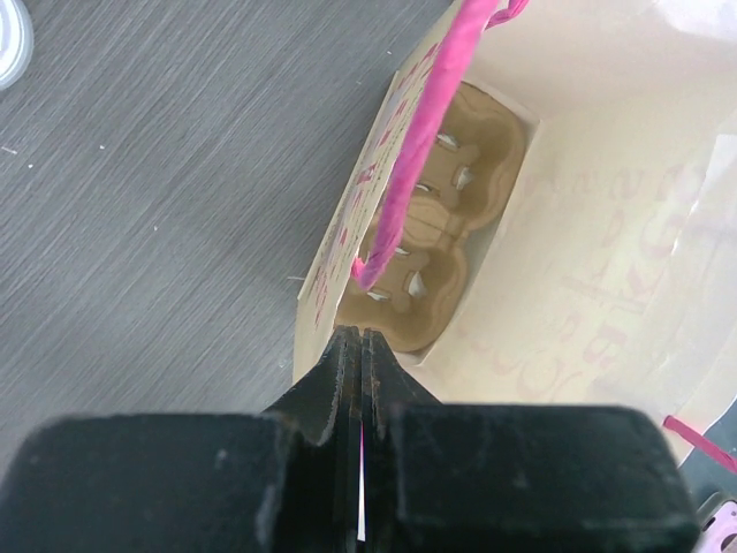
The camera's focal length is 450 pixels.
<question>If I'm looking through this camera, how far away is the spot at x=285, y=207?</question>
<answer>I'd say 0.379 m.</answer>
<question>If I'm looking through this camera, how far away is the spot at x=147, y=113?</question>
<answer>I'd say 0.352 m.</answer>
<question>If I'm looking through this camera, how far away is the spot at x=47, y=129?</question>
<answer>I'd say 0.344 m.</answer>
